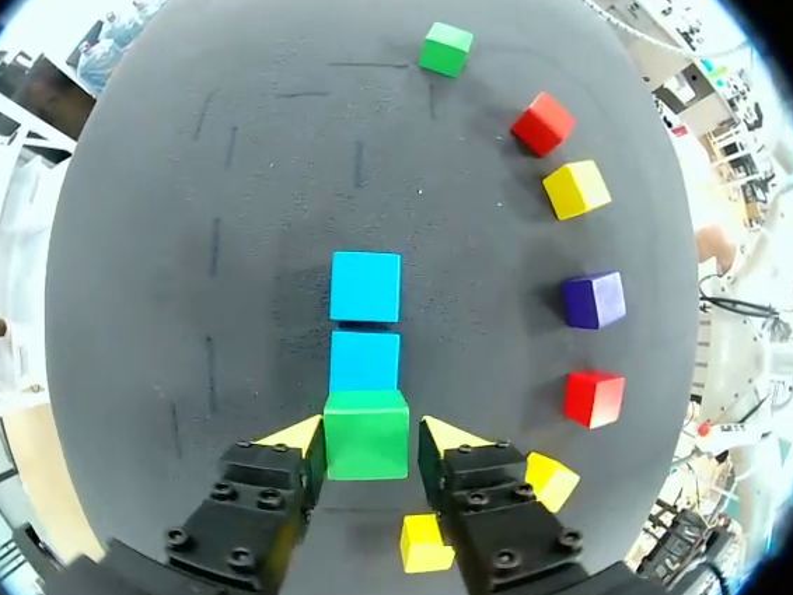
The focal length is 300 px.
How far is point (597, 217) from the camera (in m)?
0.165
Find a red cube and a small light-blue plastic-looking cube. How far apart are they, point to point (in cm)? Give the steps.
Red cube: at (544, 126), depth ≈ 13.6 cm
Small light-blue plastic-looking cube: at (363, 277), depth ≈ 12.7 cm
Offset across the image ≈ 15.1 cm
Depth offset = 13.6 - 12.7 = 0.9 cm
Total distance = √(offset across the image² + depth offset²) = √(15.1² + 0.9²) = 15.1 cm
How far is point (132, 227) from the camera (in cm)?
15.1
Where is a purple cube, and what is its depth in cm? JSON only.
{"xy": [593, 296], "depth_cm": 13.3}
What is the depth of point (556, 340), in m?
0.162
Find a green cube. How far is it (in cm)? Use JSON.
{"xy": [366, 422], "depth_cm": 9.7}
